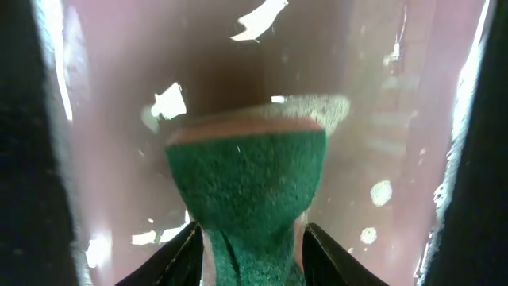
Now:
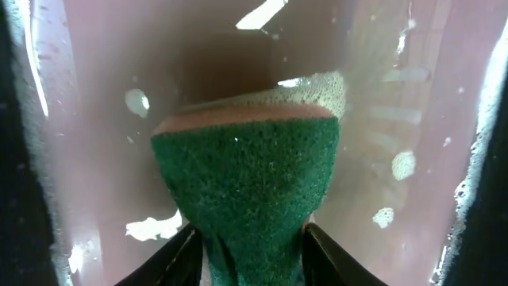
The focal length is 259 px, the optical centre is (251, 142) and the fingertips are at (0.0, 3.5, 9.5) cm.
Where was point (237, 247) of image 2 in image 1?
[239, 242]
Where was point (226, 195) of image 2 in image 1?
[229, 197]
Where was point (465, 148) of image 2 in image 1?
[442, 155]
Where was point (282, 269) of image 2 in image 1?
[277, 261]
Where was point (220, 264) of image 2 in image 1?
[224, 257]
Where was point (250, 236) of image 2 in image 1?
[250, 232]
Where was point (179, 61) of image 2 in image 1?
[187, 76]
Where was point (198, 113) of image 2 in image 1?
[205, 125]
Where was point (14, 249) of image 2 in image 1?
[42, 246]
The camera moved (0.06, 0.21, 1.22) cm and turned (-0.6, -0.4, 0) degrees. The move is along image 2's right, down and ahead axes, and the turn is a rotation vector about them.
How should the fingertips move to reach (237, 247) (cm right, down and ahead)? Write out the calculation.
Match in image 1: (239, 242)
Lens distortion: small
Without the rotation = (239, 242) rotated by (0.6, 0.4, 0) degrees = (241, 239)
Parallax in y = 239 − 247 = -8 px, too small to triangulate
Depth ≈ 8.0 cm
Right of the camera = (x − centre x) × depth / focal length = (237 − 251) × 8.0 / 259 = -0.4 cm
Down from the camera = (y − centre y) × depth / focal length = (247 − 142) × 8.0 / 259 = 3.2 cm
Offset = (right, down, depth) − fingertips = (-0.4, 3.2, 8.0) − (0.0, 3.5, 9.5) = (-0.4, -0.3, -1.5) cm
Between the fingers? yes
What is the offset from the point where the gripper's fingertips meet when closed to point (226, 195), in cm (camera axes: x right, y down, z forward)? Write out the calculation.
Match in image 1: (229, 197)
Lens distortion: small
Without the rotation = (229, 197) rotated by (0.6, 0.4, 0) degrees = (231, 194)
Parallax in x = 231 − 226 = 5 px, too small to triangulate
Depth ≈ 7.5 cm
Right of the camera = (x − centre x) × depth / focal length = (226 − 251) × 7.5 / 259 = -0.7 cm
Down from the camera = (y − centre y) × depth / focal length = (195 − 142) × 7.5 / 259 = 1.5 cm
Offset = (right, down, depth) − fingertips = (-0.7, 1.5, 7.5) − (0.0, 3.5, 9.5) = (-0.7, -2.0, -2.0) cm
Between the fingers? no
